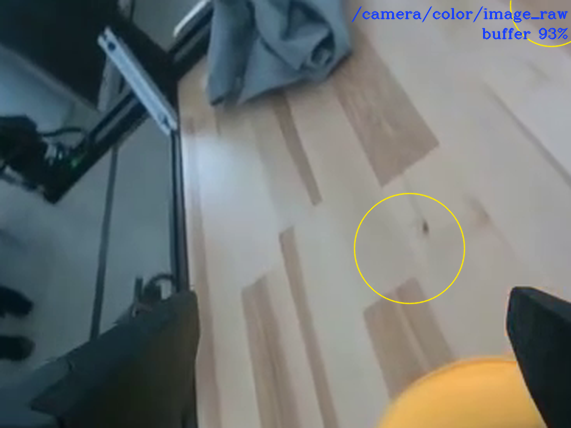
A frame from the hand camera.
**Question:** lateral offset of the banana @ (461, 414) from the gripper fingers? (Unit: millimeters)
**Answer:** right 52

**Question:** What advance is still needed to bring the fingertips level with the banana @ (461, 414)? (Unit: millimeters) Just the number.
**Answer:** 66

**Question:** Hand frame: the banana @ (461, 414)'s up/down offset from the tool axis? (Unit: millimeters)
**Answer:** down 88

